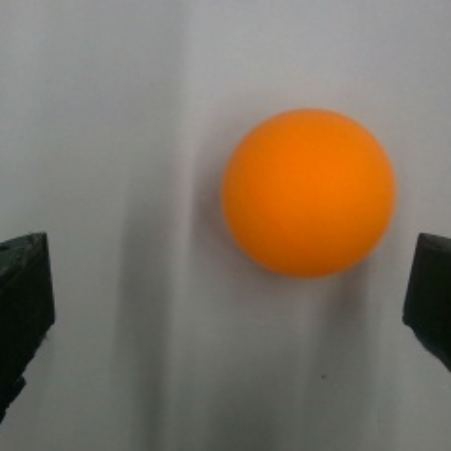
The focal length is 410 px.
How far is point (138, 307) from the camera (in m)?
0.13
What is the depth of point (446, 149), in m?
0.12
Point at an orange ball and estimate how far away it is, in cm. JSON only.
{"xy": [309, 185], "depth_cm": 9.0}
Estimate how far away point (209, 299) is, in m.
0.13
